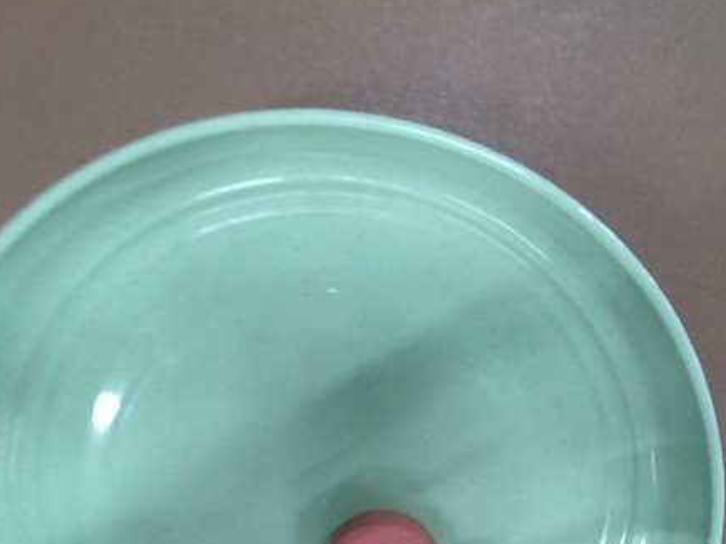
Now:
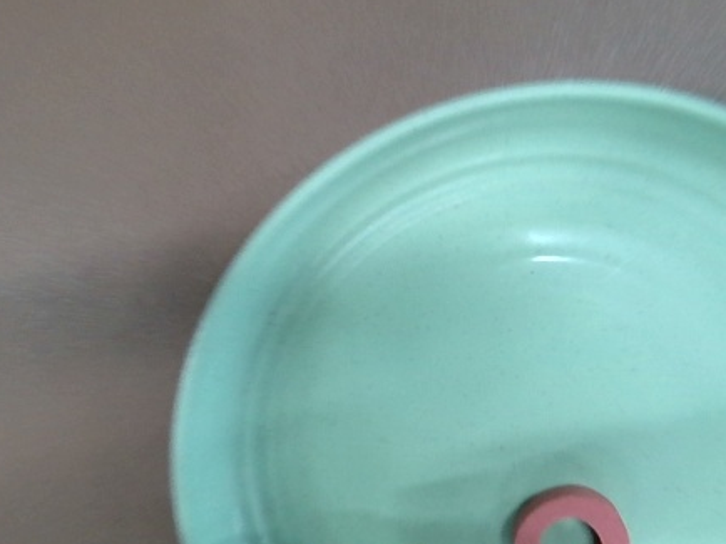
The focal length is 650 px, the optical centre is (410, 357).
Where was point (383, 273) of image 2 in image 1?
[94, 370]
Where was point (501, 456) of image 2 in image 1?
[284, 507]
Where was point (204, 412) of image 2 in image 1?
out of view
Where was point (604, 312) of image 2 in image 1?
[325, 336]
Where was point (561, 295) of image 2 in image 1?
[276, 334]
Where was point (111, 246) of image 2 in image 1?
out of view
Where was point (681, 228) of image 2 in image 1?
[363, 230]
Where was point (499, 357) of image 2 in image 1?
[242, 413]
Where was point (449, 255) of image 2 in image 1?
[150, 331]
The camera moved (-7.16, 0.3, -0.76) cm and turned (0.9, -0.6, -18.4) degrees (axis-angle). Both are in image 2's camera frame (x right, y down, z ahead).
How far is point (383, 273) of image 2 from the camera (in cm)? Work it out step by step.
Match in image 1: (94, 370)
Lens distortion: small
With the camera's turn undone = (94, 370) rotated by (-0.9, 0.6, 18.4) degrees = (113, 281)
Disparity in x = 113 − 383 = -270 px
Pixels from centre = 113 − 410 = -297 px
Depth = (focal length × move right − pixels from centre × move ahead) ÷ disparity = (650 × (-7.16) − (-297) × (-0.76)) ÷ (-270) = (-4654 − 225.72) ÷ (-270) = -4879.72 ÷ (-270) = 18.1 cm
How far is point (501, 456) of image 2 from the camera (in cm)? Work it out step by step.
Match in image 1: (284, 507)
Lens distortion: small
With the camera's turn undone = (284, 507) rotated by (-0.9, 0.6, 18.4) degrees = (248, 471)
Disparity in x = 248 − 501 = -253 px
Pixels from centre = 248 − 410 = -162 px
Depth = (focal length × move right − pixels from centre × move ahead) ÷ disparity = (650 × (-7.16) − (-162) × (-0.76)) ÷ (-253) = (-4654 − 123.12) ÷ (-253) = -4777.12 ÷ (-253) = 18.9 cm
